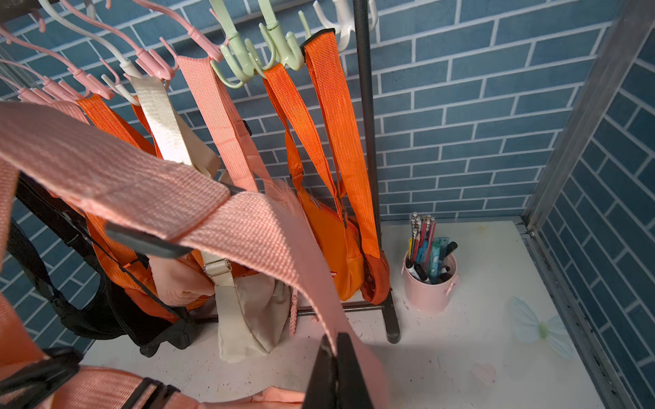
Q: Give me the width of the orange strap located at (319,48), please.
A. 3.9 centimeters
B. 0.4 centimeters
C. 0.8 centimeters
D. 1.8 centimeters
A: A
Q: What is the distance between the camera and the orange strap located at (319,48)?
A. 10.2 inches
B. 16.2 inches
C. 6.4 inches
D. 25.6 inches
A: A
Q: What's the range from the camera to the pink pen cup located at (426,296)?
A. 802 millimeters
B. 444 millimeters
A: B
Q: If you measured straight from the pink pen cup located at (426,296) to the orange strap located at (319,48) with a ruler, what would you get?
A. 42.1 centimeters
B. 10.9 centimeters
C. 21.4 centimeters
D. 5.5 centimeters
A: A
